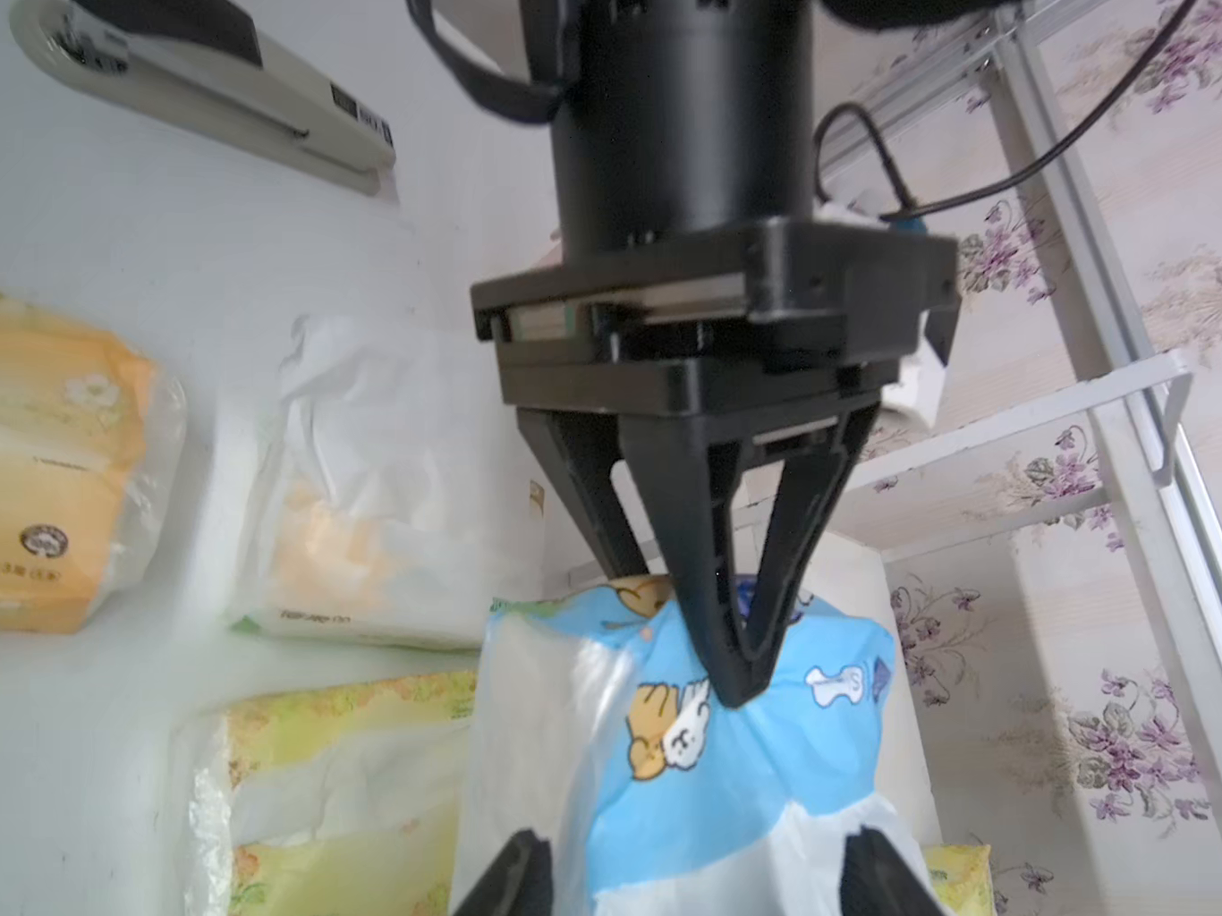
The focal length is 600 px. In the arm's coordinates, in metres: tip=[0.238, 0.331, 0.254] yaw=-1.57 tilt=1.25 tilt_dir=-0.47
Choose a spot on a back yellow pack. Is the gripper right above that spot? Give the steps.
Back yellow pack: pixel (5, 427)
Spot straight below the gripper: (199, 882)
Error right in the image: about -0.098 m
Error up in the image: about 0.115 m
Image right, in the arm's axes = (cos(yaw), sin(yaw)) = (cos(-1.57), sin(-1.57)) = (0.001, -1.000)
Image up, in the arm's axes = (-sin(yaw), cos(yaw)) = (1.000, 0.001)
Move = error right * image right + error up * image up = -0.098 * (0.001, -1.000) + 0.115 * (1.000, 0.001) = (0.115, 0.098) m
Goal = tip + move = (0.238, 0.331) + (0.115, 0.098) = (0.353, 0.429) m
Length of the move = sqrt(0.115^2 + 0.098^2) = 0.151 m
Lined up (within 0.02 m)? 0.151 >= 0.02, so no
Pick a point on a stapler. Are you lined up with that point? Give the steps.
Stapler: pixel (160, 50)
Spot straight below the gripper: (199, 882)
Error right in the image: about -0.128 m
Error up in the image: about 0.296 m
Image right, in the arm's axes = (cos(yaw), sin(yaw)) = (cos(-1.57), sin(-1.57)) = (0.001, -1.000)
Image up, in the arm's axes = (-sin(yaw), cos(yaw)) = (1.000, 0.001)
Move = error right * image right + error up * image up = -0.128 * (0.001, -1.000) + 0.296 * (1.000, 0.001) = (0.296, 0.128) m
Goal = tip + move = (0.238, 0.331) + (0.296, 0.128) = (0.534, 0.459) m
Length of the move = sqrt(0.296^2 + 0.128^2) = 0.322 m
Lined up (within 0.02 m)? 0.322 >= 0.02, so no
